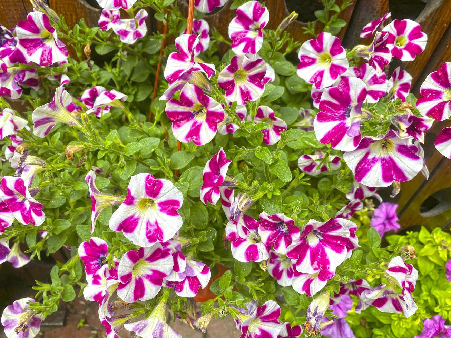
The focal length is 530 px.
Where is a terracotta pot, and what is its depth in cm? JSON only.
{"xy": [206, 290], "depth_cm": 71.7}
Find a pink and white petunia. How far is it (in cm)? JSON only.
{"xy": [384, 160], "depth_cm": 49.2}
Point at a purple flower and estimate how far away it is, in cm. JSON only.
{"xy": [385, 218], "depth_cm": 76.7}
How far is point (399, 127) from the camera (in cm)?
47.6
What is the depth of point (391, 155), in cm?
49.3
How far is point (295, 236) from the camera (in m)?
0.507
